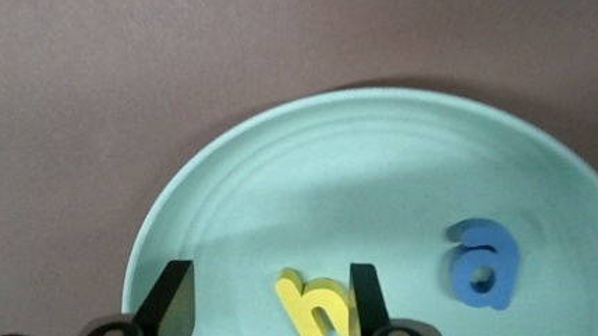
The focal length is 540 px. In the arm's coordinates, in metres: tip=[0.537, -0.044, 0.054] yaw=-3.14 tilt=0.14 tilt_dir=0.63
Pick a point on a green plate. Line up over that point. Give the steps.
Green plate: at (329, 181)
Going straight down, the gripper lands at: (294, 233)
Error right in the picture ~ 0.014 m
Error up in the picture ~ 0.023 m
Picture right, in the arm's axes = (cos(yaw), sin(yaw)) = (cos(-3.14), sin(-3.14)) = (-1.000, -0.002)
Picture up, in the arm's axes = (-sin(yaw), cos(yaw)) = (0.002, -1.000)
Move = error right * picture right + error up * picture up = 0.014 * (-1.000, -0.002) + 0.023 * (0.002, -1.000) = (-0.014, -0.023) m
New position = tip + move = (0.537, -0.044) + (-0.014, -0.023) = (0.523, -0.067) m
Length of the move = sqrt((-0.014)**2 + (-0.023)**2) = 0.027 m
Lined up already (within 0.02 m)? 0.027 >= 0.02, so no
